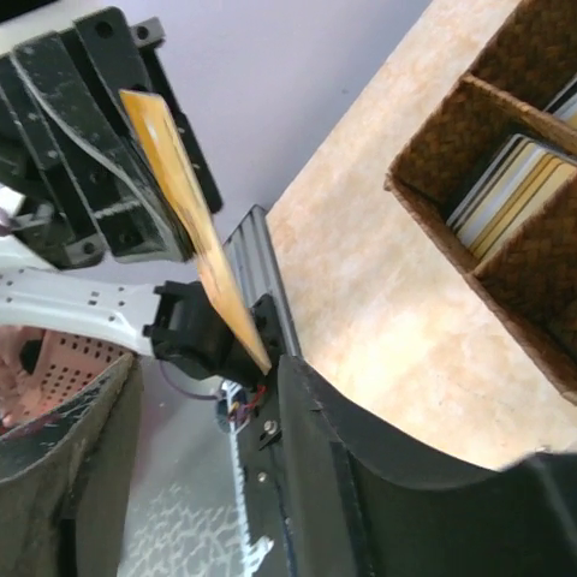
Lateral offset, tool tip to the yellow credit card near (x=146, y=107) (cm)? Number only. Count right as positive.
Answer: -2.4
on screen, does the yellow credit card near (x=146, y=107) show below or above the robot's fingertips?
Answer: above
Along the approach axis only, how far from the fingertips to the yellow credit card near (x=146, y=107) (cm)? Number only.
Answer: 8.6
